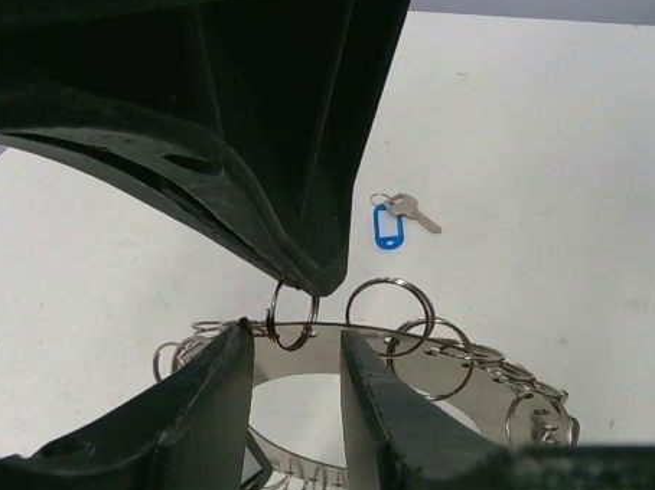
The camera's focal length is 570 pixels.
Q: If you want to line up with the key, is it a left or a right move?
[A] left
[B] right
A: B
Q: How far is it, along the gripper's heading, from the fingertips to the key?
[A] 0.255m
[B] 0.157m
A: A
